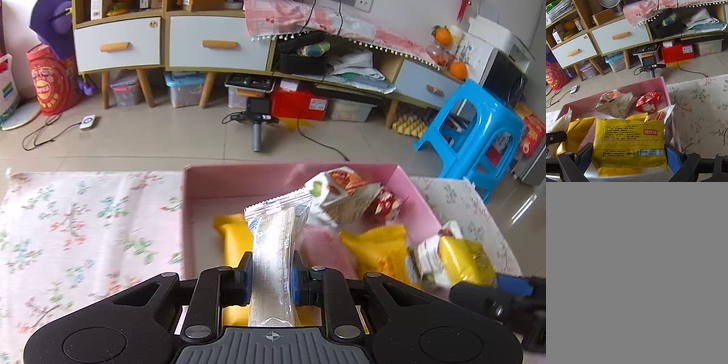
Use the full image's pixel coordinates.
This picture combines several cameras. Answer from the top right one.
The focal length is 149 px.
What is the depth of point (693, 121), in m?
0.249
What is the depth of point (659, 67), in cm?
91.9
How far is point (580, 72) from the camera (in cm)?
123.6
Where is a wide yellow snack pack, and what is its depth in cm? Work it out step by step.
Pixel: (629, 143)
Edge pixels: (593, 144), (663, 142)
Size in the image = √((663 - 593)² + (144 - 142)²) = 70 px
True size ≈ 6.4 cm
Depth = focal length · true size / size in the image = 149 · 6.4 / 70 = 13.6 cm
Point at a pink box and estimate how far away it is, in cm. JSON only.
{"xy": [666, 93], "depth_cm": 26.2}
